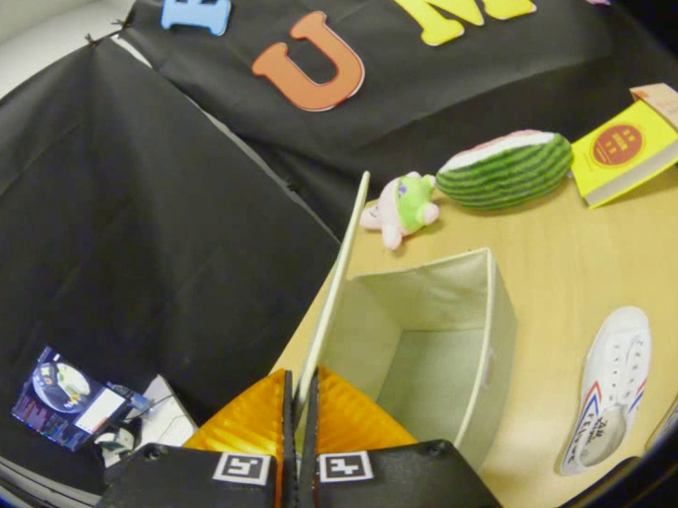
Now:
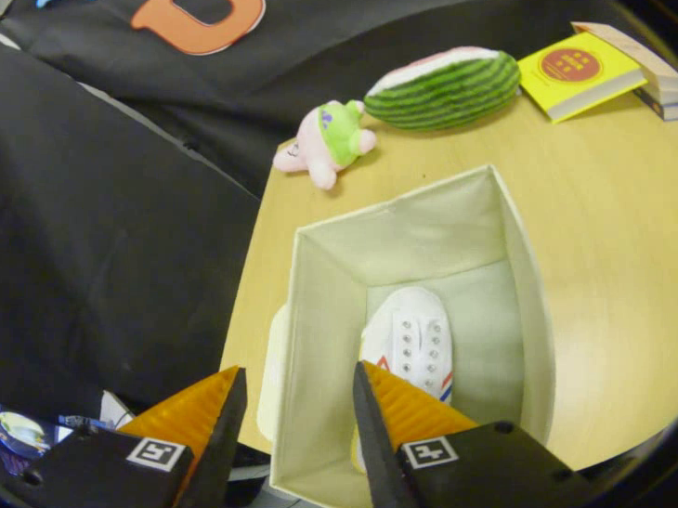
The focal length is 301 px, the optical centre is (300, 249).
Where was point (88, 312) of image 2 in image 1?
[170, 307]
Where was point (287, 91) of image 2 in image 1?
[378, 155]
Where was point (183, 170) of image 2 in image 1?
[283, 207]
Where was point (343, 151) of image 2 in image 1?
[410, 220]
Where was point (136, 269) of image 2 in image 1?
[224, 282]
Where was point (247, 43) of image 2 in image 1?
[348, 106]
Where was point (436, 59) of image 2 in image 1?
[494, 144]
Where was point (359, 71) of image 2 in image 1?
[441, 141]
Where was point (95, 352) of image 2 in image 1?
[163, 341]
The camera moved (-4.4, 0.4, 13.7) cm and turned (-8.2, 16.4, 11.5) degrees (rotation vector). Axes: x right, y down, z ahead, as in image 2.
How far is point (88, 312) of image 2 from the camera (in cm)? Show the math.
In image 1: (170, 307)
Lens distortion: too large to triangulate
Estimated depth ≈ 76.0 cm
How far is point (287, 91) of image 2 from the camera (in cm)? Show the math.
In image 1: (378, 155)
Lens distortion: too large to triangulate
Estimated depth ≈ 66.6 cm
